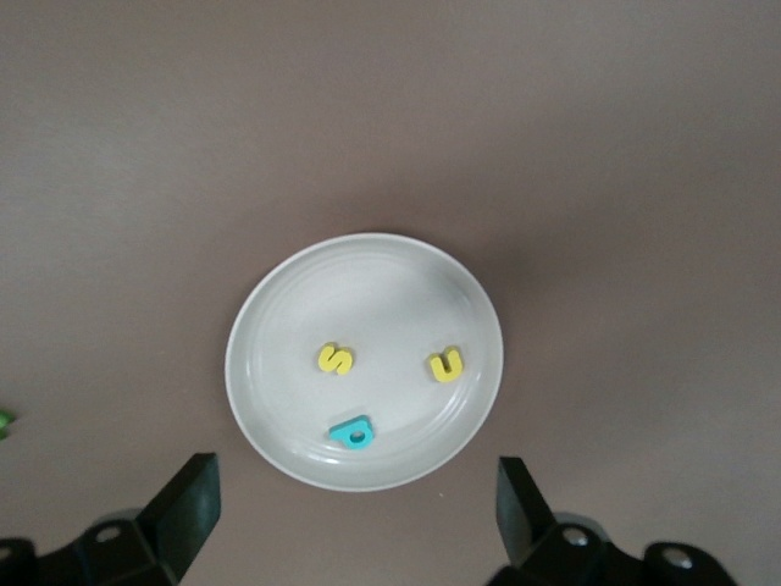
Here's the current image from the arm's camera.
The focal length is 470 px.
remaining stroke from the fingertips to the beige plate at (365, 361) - 19 centimeters.
